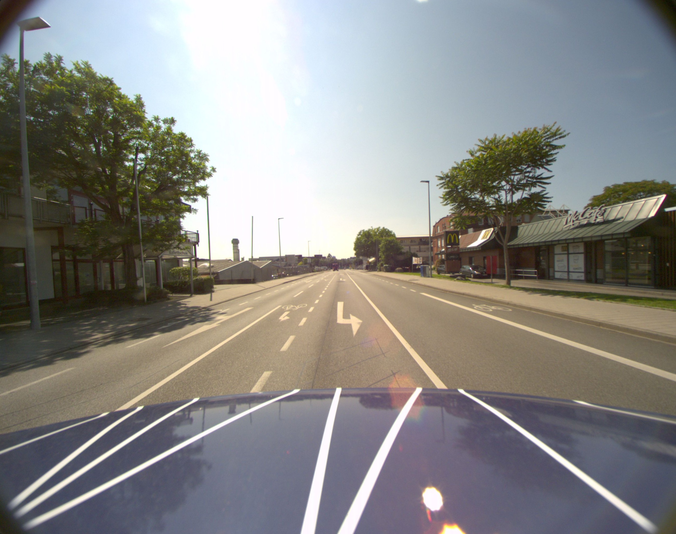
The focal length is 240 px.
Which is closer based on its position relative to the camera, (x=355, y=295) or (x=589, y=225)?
(x=355, y=295)

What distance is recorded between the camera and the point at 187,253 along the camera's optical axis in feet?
50.9

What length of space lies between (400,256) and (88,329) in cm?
4456

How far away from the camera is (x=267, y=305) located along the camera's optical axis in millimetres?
11401

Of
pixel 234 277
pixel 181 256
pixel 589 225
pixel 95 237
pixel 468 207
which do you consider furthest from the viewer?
pixel 234 277

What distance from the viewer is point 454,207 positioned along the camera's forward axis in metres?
15.5

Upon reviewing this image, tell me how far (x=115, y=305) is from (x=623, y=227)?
29.0 meters

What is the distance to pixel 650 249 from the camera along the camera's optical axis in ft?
45.5

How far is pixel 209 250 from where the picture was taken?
57.5 feet

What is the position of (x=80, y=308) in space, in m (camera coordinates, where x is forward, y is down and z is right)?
(11.77, 1.92, -12.82)

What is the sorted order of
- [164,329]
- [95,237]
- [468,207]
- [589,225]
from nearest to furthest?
[164,329] < [95,237] < [468,207] < [589,225]

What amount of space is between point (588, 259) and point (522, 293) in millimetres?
12062

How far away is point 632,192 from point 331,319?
60.1 m

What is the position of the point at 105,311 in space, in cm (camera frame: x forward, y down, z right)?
(1086, 191, -1072)

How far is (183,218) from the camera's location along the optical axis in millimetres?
14625

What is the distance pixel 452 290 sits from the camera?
535 inches

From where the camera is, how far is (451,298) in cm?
1144

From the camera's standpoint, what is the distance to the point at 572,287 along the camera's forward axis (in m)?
16.2

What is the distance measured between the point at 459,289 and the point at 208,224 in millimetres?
17537

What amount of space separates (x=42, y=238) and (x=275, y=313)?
1342 cm

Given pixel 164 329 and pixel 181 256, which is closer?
pixel 164 329

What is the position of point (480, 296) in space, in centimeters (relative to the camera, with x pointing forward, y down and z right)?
(1078, 122, 642)

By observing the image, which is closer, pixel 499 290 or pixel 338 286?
pixel 499 290
